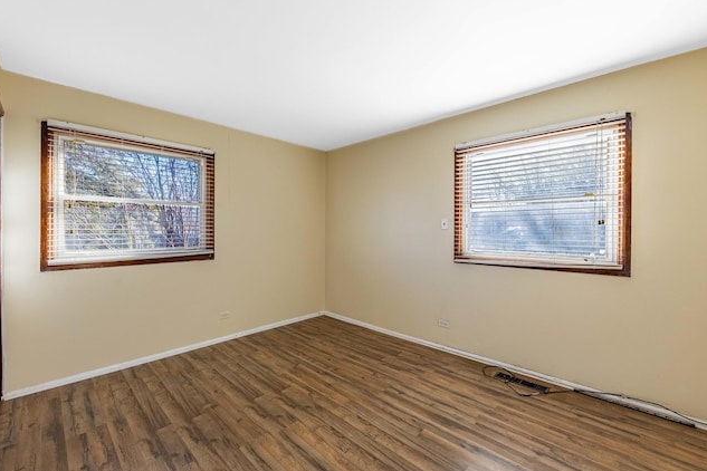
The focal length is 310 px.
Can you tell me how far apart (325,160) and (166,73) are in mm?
2549

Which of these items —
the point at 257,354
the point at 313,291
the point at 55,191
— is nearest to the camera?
the point at 55,191

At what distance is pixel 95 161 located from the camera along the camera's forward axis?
2.71 meters

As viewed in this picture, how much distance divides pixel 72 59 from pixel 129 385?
99.9 inches

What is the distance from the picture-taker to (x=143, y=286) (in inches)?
117

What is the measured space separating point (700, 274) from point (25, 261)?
4885 millimetres

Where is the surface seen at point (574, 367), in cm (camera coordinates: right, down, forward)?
(181, 108, 251)

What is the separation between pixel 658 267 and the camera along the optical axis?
2.18 metres

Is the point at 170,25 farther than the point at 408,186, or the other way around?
the point at 408,186

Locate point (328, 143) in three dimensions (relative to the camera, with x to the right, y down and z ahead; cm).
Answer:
(-34, -129, 427)

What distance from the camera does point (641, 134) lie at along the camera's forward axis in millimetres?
2223

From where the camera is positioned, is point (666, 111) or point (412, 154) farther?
point (412, 154)

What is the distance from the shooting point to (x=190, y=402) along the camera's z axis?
7.57 ft

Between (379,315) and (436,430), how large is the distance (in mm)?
1987

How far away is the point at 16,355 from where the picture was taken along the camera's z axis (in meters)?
2.35

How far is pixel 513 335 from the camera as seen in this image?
284 cm

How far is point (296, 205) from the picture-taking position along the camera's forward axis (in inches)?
170

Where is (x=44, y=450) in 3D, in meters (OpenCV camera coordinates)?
(-1.84, 1.28, 1.81)

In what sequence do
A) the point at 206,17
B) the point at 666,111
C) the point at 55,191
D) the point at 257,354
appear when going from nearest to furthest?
the point at 206,17 → the point at 666,111 → the point at 55,191 → the point at 257,354

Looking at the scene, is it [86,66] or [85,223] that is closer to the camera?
[86,66]

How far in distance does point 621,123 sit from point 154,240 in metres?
4.18

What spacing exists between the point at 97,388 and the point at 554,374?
12.5 feet

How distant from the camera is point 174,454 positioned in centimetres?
178
